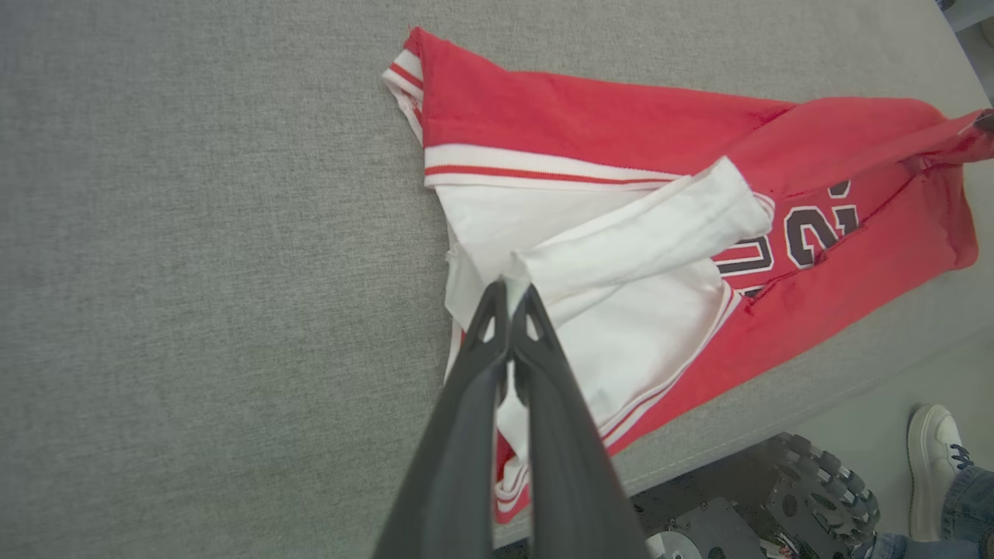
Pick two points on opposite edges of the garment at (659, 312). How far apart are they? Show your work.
True span ≈ 19.5 cm
Opposite edges: (642, 434), (692, 91)
Span in the image = √((692 - 642)² + (434 - 91)²) = 347 px
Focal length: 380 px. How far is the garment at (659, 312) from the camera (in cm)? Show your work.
Distance from the camera = focal length · true span / span in the image = 380 · 19.5 / 347 = 21.4 cm
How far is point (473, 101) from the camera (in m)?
0.177
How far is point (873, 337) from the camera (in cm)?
25.3
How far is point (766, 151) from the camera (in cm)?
22.8
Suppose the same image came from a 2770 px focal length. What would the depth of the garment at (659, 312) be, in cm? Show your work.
Distance from the camera = focal length · true span / span in the image = 2770 · 19.5 / 347 = 155.7 cm
